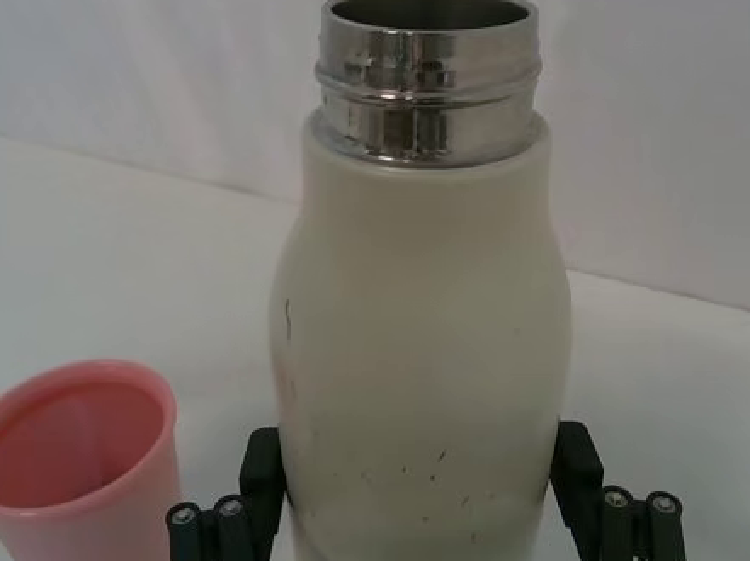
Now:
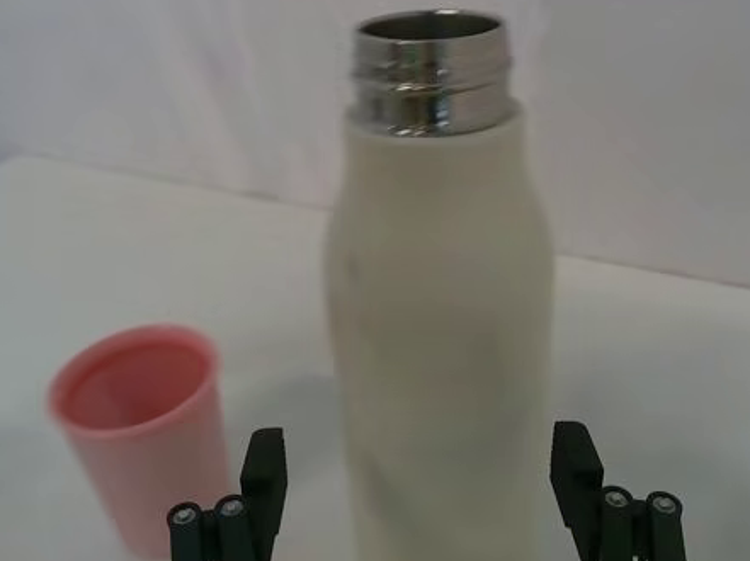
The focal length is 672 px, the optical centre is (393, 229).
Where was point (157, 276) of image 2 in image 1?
[115, 277]
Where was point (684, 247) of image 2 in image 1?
[706, 266]
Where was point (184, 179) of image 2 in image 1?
[151, 164]
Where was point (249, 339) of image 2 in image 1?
[216, 357]
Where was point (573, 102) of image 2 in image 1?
[593, 100]
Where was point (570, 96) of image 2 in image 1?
[590, 92]
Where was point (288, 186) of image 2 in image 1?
[266, 177]
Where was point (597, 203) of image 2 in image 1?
[612, 213]
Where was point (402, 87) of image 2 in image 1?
moved
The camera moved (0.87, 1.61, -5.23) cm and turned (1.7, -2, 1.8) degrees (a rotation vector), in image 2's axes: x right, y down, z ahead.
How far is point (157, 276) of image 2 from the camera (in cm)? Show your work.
Same point in image 1: (115, 277)
Lens distortion: small
Corrected for the turn = (115, 277) rotated by (-1.7, 2, -1.8) degrees = (143, 305)
Shift in y = 305 − 276 = 29 px
Pixels from centre = 305 − 229 = 76 px
Depth = (focal length × move down − pixels from centre × move ahead) ÷ shift = (672 × 1.61 − 76 × (-5.23)) ÷ 29 = (1081.92 − (-397.48)) ÷ 29 = 1479.4 ÷ 29 = 51.0 cm
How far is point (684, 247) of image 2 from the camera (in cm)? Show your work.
Same point in image 1: (706, 266)
Lens distortion: small
Corrected for the turn = (706, 266) rotated by (-1.7, 2, -1.8) degrees = (737, 276)
Shift in x = 737 − 684 = 53 px
Pixels from centre = 737 − 393 = 344 px
Depth = (focal length × move right − pixels from centre × move ahead) ÷ shift = (672 × 0.87 − 344 × (-5.23)) ÷ 53 = (584.64 − (-1799.12)) ÷ 53 = 2383.76 ÷ 53 = 45.0 cm
